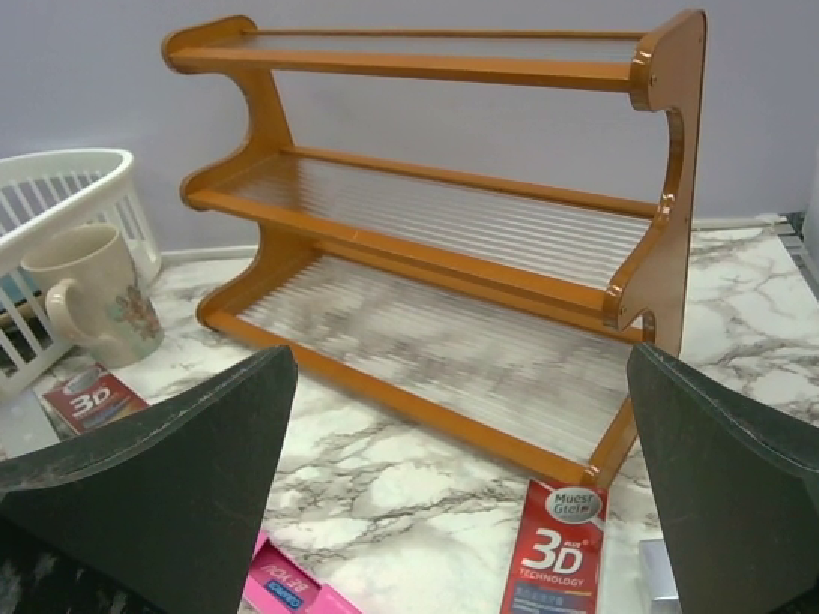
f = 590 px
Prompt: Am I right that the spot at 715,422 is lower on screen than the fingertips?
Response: yes

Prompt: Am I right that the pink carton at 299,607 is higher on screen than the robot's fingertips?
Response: no

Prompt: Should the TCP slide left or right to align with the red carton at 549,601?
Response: right

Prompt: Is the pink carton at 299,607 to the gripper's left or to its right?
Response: left

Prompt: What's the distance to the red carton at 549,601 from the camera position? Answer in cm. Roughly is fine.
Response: approximately 35cm

